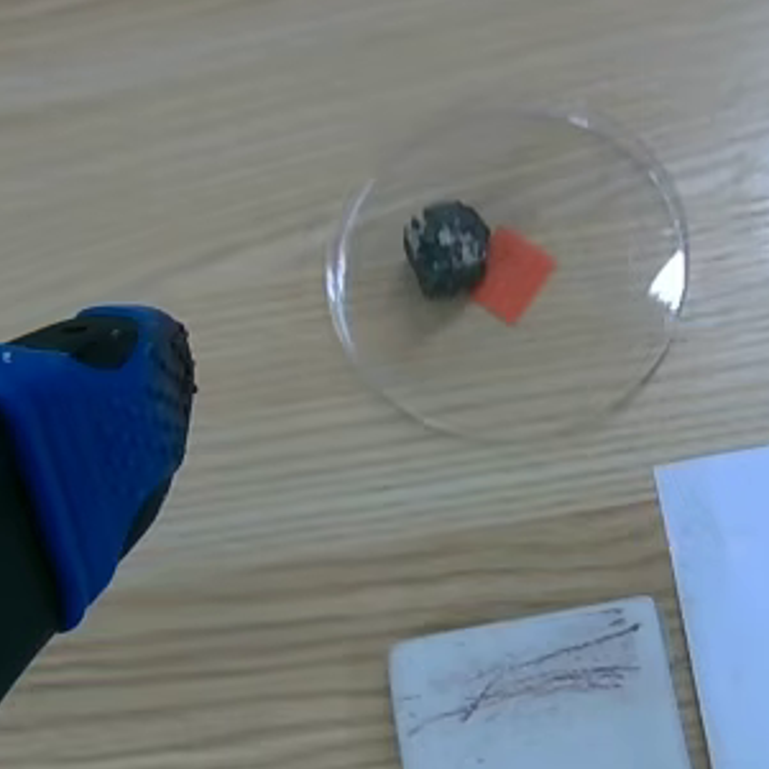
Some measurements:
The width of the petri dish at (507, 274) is 9.4 cm.
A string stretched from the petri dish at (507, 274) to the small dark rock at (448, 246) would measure 2.6 cm.
